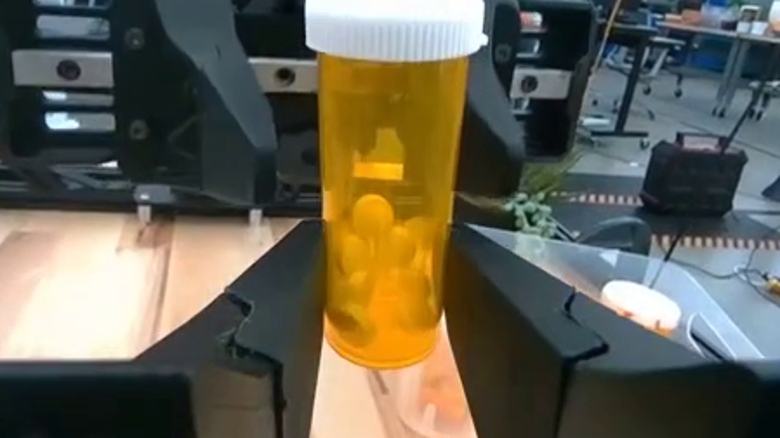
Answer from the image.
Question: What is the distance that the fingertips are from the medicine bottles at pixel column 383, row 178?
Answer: 0.021 m

